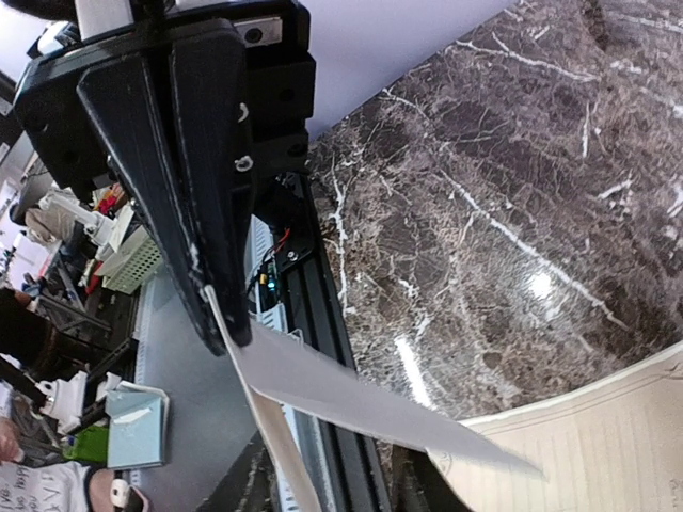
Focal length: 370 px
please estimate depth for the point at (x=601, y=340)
Around 23.1 cm.

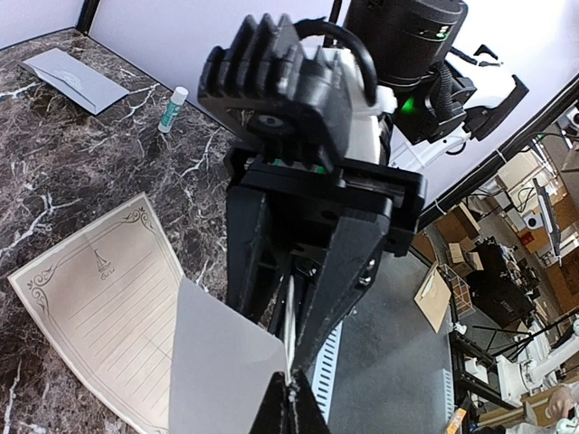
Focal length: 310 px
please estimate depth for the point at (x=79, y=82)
Around 45.3 cm.

